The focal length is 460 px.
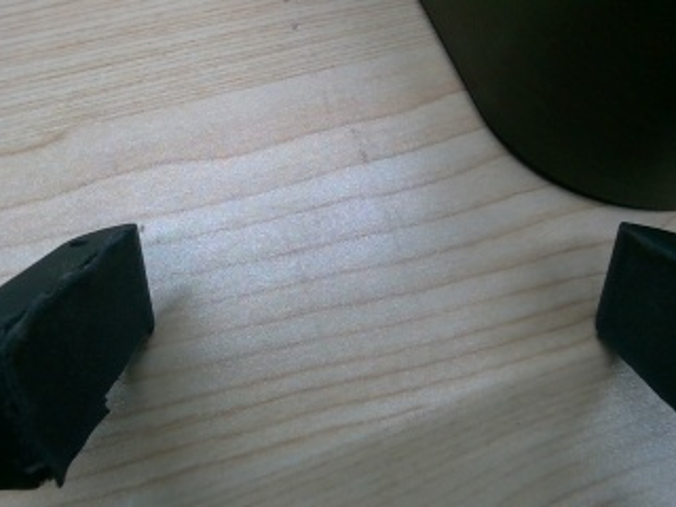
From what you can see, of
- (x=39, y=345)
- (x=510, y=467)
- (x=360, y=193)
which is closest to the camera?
(x=39, y=345)

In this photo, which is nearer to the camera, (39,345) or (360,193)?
(39,345)

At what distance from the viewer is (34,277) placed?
0.216ft

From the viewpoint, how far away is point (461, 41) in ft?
0.362

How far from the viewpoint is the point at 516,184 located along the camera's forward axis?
107 mm

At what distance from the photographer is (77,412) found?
0.065 m

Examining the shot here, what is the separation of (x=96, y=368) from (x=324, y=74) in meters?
0.087

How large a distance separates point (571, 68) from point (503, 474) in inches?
2.95

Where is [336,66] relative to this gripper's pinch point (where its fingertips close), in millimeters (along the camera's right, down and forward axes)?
(-11, -51, 9)

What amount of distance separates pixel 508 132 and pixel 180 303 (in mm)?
82

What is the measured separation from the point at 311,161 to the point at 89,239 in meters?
0.052

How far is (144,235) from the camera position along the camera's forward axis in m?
0.102

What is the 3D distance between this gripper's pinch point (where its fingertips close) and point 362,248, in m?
0.013

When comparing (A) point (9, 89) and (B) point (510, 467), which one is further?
(A) point (9, 89)

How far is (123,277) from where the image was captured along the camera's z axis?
0.254ft

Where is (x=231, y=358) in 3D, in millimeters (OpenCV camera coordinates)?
(-21, 21, 92)

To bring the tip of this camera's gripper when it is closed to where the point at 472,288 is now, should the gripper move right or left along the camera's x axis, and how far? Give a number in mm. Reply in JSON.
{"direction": "right", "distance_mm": 18}

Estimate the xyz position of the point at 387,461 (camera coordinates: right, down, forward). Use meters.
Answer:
(0.009, 0.039, 0.085)

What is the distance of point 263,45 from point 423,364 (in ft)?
0.302

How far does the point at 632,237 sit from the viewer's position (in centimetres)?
7.5

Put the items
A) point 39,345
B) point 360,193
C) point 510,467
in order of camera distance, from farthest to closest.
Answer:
point 360,193, point 510,467, point 39,345

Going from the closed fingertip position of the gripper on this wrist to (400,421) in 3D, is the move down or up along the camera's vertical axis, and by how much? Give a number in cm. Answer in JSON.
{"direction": "down", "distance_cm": 3.0}

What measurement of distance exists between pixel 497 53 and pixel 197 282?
0.264ft

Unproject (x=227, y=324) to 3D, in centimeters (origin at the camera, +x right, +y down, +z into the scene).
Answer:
(-2.3, 1.5, 9.5)

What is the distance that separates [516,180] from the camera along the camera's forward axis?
4.21 inches

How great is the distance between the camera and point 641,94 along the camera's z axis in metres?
0.076

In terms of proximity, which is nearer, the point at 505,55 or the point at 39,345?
the point at 39,345
